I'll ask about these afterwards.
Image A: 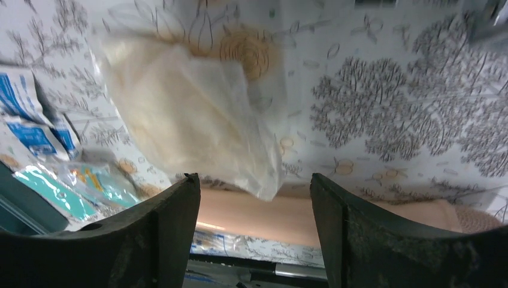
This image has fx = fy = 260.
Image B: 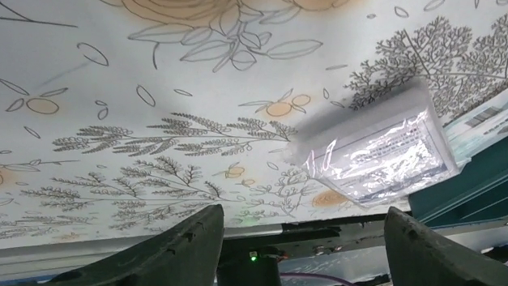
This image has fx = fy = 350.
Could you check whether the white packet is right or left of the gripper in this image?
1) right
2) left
1
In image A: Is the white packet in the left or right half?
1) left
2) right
1
